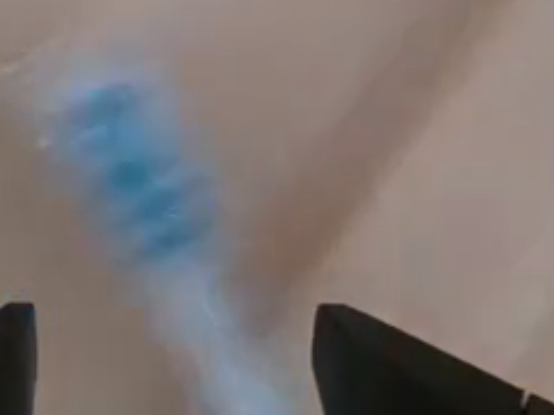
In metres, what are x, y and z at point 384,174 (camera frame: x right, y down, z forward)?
(0.019, -0.006, 0.147)

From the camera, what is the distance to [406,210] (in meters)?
0.150

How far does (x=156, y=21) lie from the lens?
0.127 meters

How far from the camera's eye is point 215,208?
135mm

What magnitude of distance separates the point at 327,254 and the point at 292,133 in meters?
0.024

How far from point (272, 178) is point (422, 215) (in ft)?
0.105

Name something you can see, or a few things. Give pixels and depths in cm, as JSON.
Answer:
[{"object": "handle", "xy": [163, 254], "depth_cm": 13.2}]

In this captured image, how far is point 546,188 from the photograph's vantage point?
0.530 ft

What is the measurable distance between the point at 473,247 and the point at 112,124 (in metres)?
0.076

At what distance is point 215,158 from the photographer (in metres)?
0.134

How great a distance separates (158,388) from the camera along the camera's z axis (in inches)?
5.33

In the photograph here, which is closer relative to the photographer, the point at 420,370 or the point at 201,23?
the point at 420,370

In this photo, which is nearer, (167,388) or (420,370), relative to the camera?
(420,370)

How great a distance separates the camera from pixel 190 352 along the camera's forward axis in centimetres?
13.7

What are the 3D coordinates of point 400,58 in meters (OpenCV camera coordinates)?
(0.022, -0.028, 0.146)

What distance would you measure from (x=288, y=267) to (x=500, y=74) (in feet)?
0.182

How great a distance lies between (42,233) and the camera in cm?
12.4

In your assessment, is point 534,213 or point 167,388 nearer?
point 167,388
